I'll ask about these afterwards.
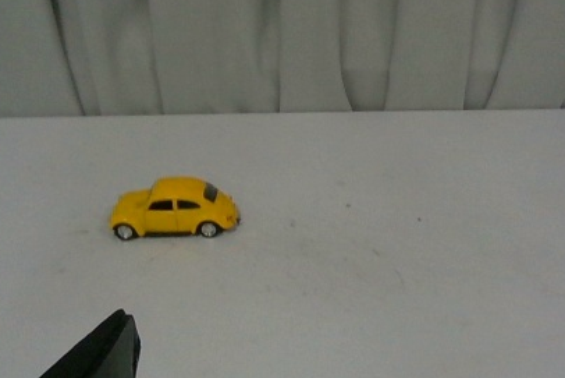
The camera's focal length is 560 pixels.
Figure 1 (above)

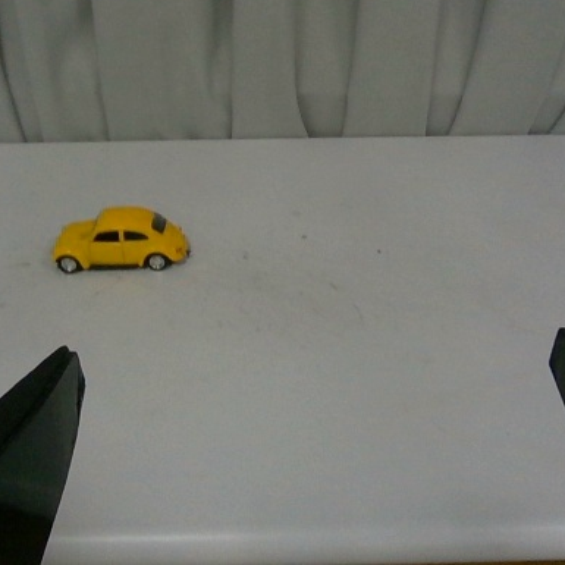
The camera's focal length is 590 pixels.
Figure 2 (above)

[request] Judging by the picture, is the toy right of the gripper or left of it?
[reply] left
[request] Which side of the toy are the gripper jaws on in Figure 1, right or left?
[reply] right
